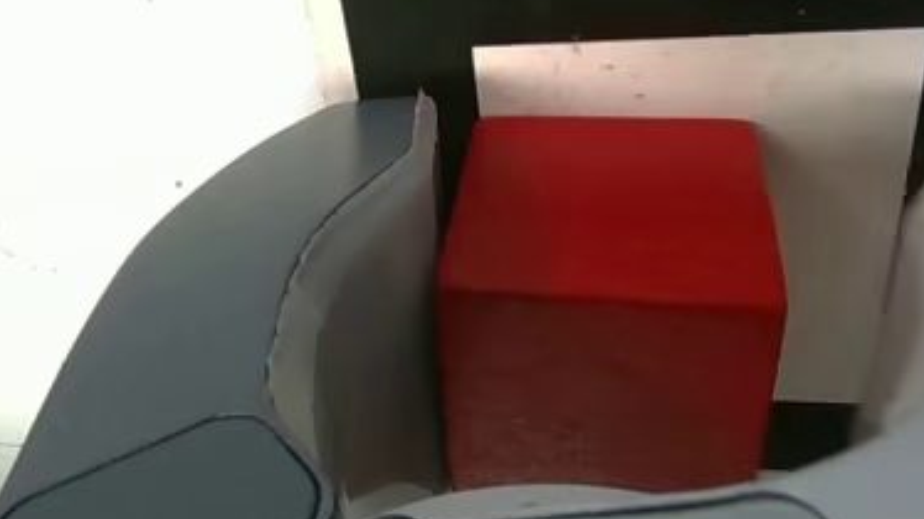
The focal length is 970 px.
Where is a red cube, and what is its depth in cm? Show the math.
Location: (611, 270)
Opposite edges: (438, 301), (784, 306)
Span in the image = sqrt((784 - 438)^2 + (306 - 301)^2) = 346 px
True span: about 3.9 cm
Depth = focal length * true span / span in the image = 970 * 3.9 / 346 = 10.9 cm
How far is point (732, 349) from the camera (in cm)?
10.9
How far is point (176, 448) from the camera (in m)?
0.074
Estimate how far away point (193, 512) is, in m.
0.069
